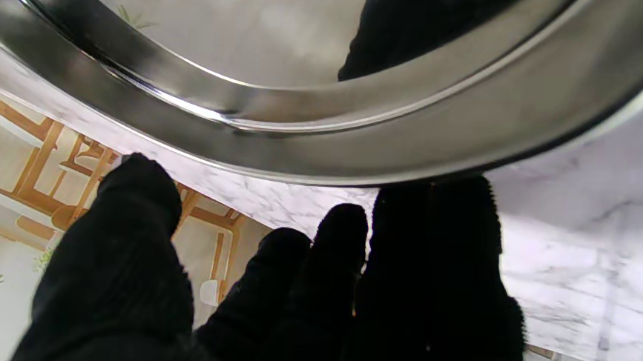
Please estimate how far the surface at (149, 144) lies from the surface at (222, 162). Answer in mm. I'd say 175 mm.
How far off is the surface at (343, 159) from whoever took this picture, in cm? Close to 12.0 cm.
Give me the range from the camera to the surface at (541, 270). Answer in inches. Depth: 7.6 in.
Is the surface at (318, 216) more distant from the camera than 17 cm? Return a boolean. True
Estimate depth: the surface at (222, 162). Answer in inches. That's 6.3 in.
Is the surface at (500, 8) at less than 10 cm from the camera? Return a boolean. True
